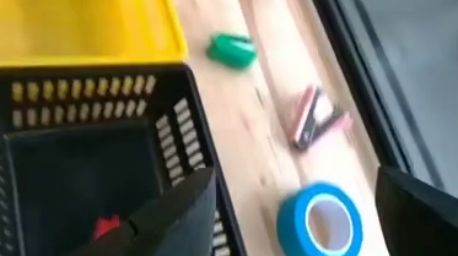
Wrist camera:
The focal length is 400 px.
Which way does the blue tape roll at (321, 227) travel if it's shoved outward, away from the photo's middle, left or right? Right
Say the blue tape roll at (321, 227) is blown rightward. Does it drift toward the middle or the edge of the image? The edge
